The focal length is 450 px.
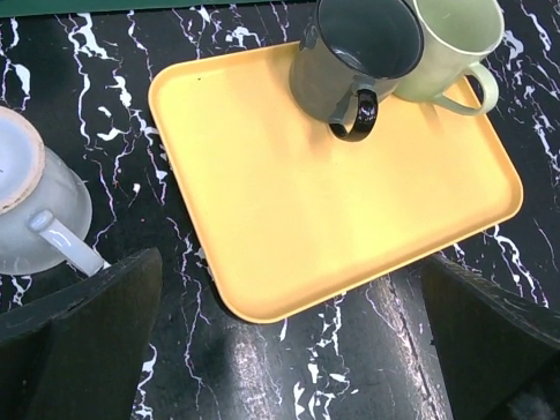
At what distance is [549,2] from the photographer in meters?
0.54

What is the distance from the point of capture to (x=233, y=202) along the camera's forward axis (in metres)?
0.36

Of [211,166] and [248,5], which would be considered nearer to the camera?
[211,166]

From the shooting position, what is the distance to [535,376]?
78 millimetres

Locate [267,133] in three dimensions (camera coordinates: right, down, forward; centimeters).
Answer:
(-1.0, -6.5, 38.3)

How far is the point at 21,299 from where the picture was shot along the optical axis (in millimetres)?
304

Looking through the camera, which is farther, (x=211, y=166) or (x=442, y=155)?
(x=442, y=155)

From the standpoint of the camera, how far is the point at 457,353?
11.5cm

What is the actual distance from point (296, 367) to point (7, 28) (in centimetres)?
34.4

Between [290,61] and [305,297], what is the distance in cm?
21.3

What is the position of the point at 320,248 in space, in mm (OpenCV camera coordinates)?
(33, 31, 363)

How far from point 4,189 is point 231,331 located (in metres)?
0.17

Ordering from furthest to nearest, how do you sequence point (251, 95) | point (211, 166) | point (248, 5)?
point (248, 5), point (251, 95), point (211, 166)

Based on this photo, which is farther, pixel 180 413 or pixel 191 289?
pixel 191 289

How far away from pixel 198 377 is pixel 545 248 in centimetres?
34.2

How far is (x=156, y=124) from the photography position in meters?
0.35

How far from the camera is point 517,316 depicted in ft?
0.29

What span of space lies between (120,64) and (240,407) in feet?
0.93

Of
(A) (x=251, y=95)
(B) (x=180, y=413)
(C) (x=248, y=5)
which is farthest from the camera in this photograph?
(C) (x=248, y=5)

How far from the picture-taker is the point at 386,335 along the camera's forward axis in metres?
0.36

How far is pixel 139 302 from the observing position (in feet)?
0.41

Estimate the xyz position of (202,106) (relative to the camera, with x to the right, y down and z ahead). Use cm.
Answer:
(-6.4, -8.6, 37.5)

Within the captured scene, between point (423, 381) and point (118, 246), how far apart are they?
257 mm
